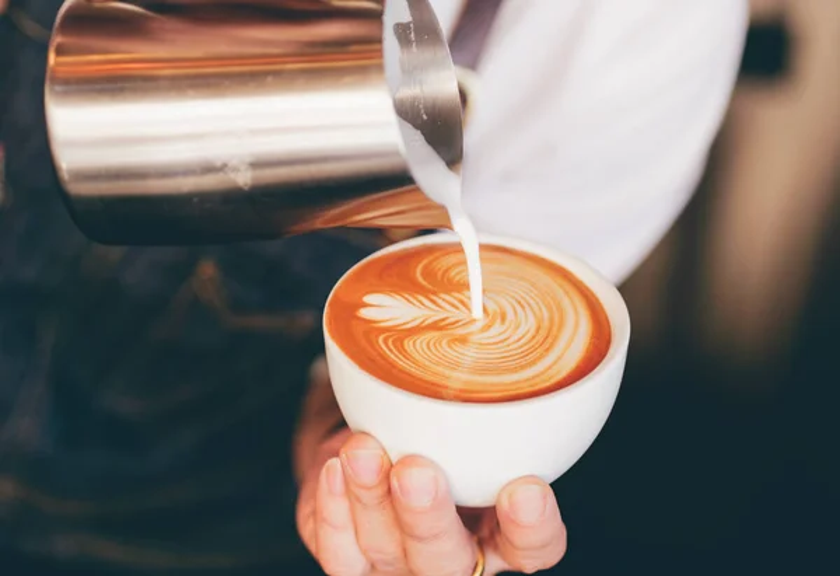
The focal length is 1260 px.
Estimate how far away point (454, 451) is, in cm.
40.5
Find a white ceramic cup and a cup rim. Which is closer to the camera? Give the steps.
White ceramic cup: at (489, 426), depth ≈ 39.6 cm
Cup rim: at (538, 250), depth ≈ 49.3 cm
Comparison: 39.6 < 49.3
Closer: white ceramic cup
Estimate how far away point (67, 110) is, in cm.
38.3
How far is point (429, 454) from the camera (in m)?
0.408
